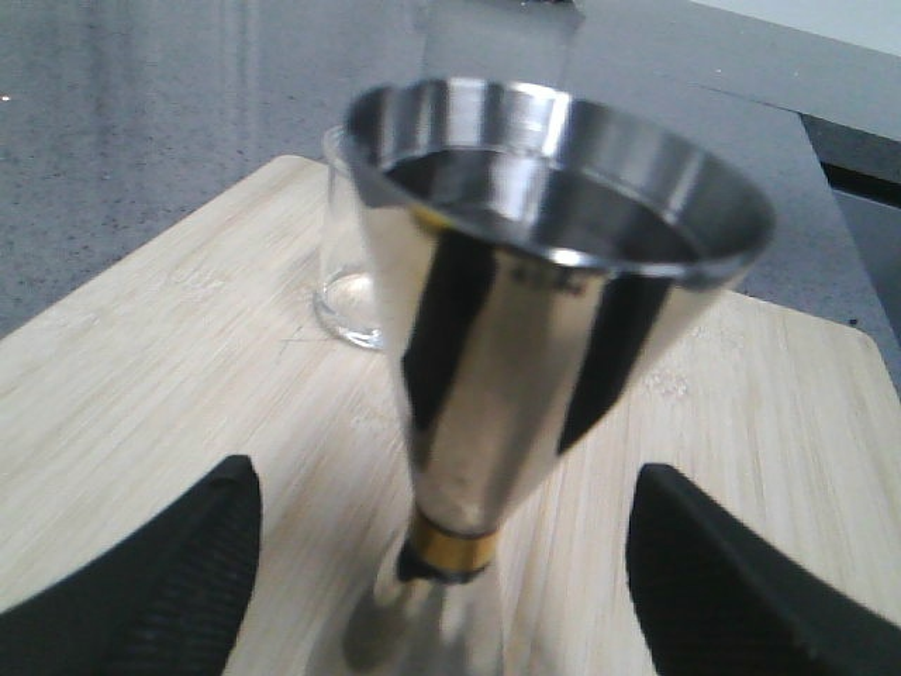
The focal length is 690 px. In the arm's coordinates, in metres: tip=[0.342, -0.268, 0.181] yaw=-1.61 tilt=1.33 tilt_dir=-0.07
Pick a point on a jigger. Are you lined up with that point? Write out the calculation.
Jigger: at (528, 317)
Where the gripper would land, going straight down: (427, 588)
Offset right in the picture ~ -0.001 m
Offset up in the picture ~ -0.021 m (as if seen from straight overhead; perspective puts the point's pixel above the landing spot)
Picture right, in the arm's axes = (cos(yaw), sin(yaw)) = (cos(-1.61), sin(-1.61)) = (-0.039, -0.999)
Picture up, in the arm's axes = (-sin(yaw), cos(yaw)) = (0.999, -0.039)
Move = offset right * picture right + offset up * picture up = -0.001 * (-0.039, -0.999) + (-0.021) * (0.999, -0.039) = (-0.021, 0.002) m
Target = tip + move = (0.342, -0.268) + (-0.021, 0.002) = (0.321, -0.266) m
Length of the move = sqrt((-0.021)**2 + 0.002**2) = 0.021 m
Lined up (within 0.02 m)? 0.021 >= 0.02, so no
